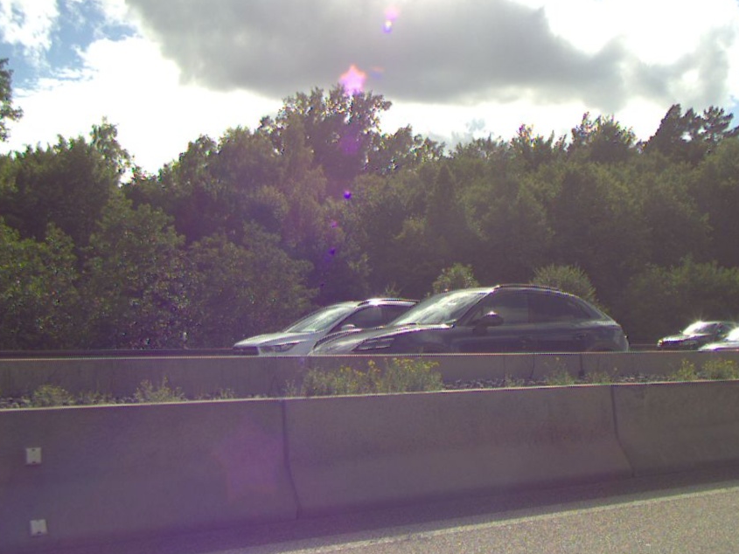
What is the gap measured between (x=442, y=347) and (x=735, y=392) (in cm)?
319

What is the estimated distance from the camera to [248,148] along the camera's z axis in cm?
5664

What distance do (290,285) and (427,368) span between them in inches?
1280

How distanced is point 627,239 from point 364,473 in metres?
61.9

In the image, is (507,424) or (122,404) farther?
(507,424)

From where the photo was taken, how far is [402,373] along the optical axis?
7.17 metres

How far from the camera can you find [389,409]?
267 inches

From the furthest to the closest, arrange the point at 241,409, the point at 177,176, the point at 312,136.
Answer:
the point at 312,136
the point at 177,176
the point at 241,409

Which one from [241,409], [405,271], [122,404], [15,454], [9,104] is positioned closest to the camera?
[15,454]

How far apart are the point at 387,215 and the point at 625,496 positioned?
2195 inches

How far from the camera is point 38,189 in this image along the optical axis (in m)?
43.6

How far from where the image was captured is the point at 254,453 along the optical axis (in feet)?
19.8

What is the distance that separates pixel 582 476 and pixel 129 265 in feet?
104

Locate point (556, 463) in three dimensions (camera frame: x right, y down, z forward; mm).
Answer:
(1599, 1554, 7504)

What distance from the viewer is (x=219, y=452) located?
19.3ft

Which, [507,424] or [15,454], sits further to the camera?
[507,424]

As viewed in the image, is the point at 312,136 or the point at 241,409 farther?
the point at 312,136

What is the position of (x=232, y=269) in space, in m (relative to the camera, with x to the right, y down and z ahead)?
(-6.51, -0.33, 40.16)

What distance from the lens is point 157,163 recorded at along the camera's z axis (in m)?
50.1

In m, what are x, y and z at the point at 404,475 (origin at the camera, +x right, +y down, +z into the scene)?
(0.26, 1.47, 6.59)

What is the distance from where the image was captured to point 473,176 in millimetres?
70442

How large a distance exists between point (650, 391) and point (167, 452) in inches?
196

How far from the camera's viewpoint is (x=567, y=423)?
7.84 meters
